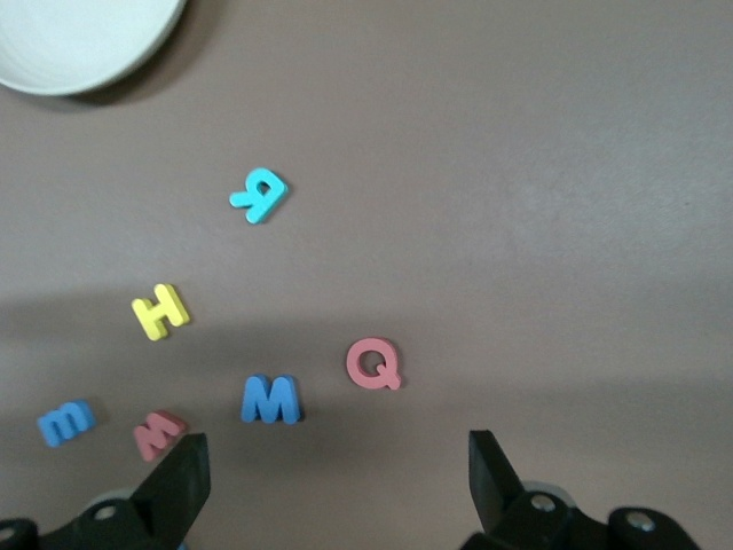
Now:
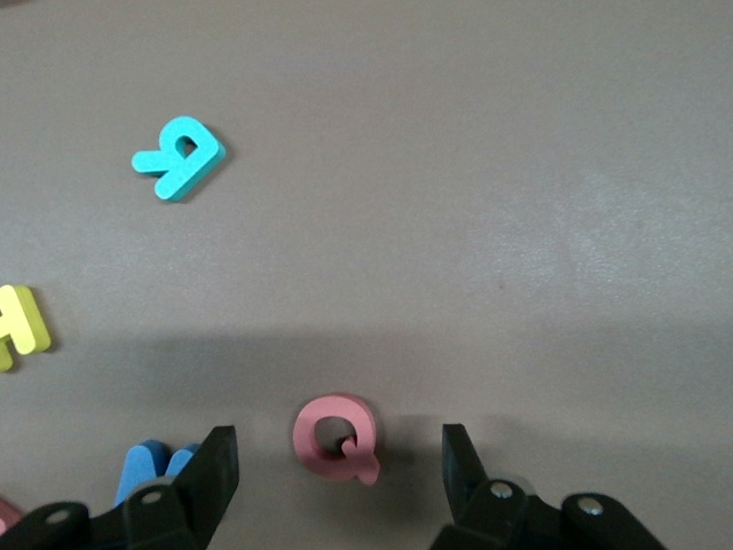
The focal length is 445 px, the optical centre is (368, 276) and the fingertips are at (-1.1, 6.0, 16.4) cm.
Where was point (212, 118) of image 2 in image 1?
[278, 167]
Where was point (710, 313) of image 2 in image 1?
[603, 272]
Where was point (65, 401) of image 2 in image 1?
[202, 354]
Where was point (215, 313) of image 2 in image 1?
[290, 292]
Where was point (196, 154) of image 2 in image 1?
[270, 192]
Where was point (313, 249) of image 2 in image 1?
[349, 247]
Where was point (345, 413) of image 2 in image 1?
[378, 348]
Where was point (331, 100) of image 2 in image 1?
[354, 149]
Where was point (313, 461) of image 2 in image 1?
[359, 378]
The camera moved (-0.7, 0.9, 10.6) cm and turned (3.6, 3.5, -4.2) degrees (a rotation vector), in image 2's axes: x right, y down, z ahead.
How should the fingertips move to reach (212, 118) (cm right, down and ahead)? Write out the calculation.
In image 1: (278, 167)
Lens distortion: small
With the camera's turn undone = (278, 167) rotated by (-3.6, -3.5, 4.2) degrees = (258, 188)
Parallax in y = 188 − 118 = 70 px
Pixels from centre = 188 − 276 = -88 px
Depth = (focal length × move down − pixels from centre × move ahead) / parallax = (445 × 0.9 − (-88) × 10.6) / 70 = (400.5 − (-932.8)) / 70 = 1333.3 / 70 = 19.0 cm
Right of the camera = (x − centre x) × depth / focal length = (212 − 368) × 19.0 / 445 = -6.7 cm
Down from the camera = (y − centre y) × depth / focal length = (118 − 276) × 19.0 / 445 = -6.7 cm
From the fingertips = (right, down, depth) − fingertips = (-6.7, -6.7, 19.0) − (-1.1, 6.0, 16.4) = (-5.6, -12.7, 2.6) cm
Between the fingers? no
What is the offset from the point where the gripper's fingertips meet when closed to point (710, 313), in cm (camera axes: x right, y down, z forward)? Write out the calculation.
In image 1: (603, 272)
Lens distortion: small
With the camera's turn undone = (603, 272) rotated by (-3.6, -3.5, 4.2) degrees = (569, 315)
Parallax in x = 569 − 710 = -141 px
Pixels from centre = 569 − 368 = 201 px
Depth = (focal length × move right − pixels from centre × move ahead) / parallax = (445 × (-0.7) − 201 × 10.6) / (-141) = (-311.5 − 2130.6) / (-141) = -2442.1 / (-141) = 17.3 cm
Right of the camera ≈ 13.5 cm
Down from the camera ≈ 1.4 cm
From the fingertips = (right, down, depth) − fingertips = (13.5, 1.4, 17.3) − (-1.1, 6.0, 16.4) = (14.6, -4.6, 0.9) cm
Between the fingers? no
